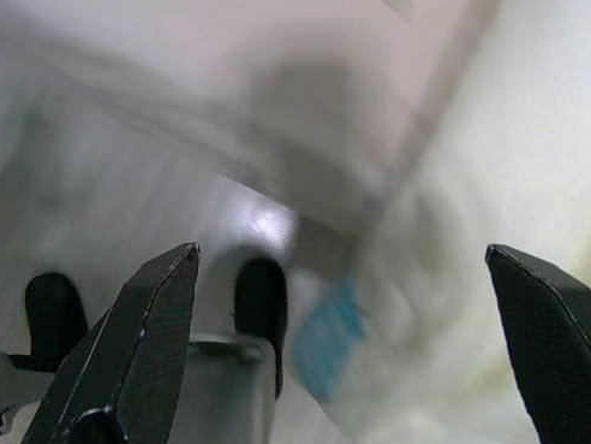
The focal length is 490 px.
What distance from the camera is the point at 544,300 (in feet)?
0.29

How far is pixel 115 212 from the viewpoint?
2.151ft

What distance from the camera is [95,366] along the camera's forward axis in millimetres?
74

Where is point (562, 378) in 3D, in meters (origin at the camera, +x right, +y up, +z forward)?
(0.045, -0.026, 0.082)

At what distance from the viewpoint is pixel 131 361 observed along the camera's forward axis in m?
0.07

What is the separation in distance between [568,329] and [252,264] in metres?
0.62

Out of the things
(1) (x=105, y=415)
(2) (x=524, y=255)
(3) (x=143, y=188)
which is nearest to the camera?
(1) (x=105, y=415)

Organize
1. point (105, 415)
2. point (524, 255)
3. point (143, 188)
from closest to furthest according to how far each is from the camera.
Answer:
1. point (105, 415)
2. point (524, 255)
3. point (143, 188)

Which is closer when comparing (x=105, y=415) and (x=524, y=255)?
(x=105, y=415)

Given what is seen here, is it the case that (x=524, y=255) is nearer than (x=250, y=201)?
Yes

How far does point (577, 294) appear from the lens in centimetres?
8.7

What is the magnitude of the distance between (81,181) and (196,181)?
6.04 inches

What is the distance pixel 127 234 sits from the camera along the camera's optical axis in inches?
26.07

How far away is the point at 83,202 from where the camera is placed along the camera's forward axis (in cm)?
65.5

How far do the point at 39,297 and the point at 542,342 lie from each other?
687mm

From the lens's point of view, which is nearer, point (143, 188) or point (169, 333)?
point (169, 333)

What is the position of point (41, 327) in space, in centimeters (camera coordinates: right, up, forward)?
(-33.3, -13.8, 65.1)

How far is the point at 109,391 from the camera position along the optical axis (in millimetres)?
71

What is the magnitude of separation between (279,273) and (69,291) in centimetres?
28.2

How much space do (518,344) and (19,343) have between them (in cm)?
71.4

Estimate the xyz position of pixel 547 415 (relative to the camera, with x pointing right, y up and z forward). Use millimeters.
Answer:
(45, -35, 88)

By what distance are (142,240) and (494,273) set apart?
23.84 inches

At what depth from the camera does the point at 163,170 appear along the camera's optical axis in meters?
0.66
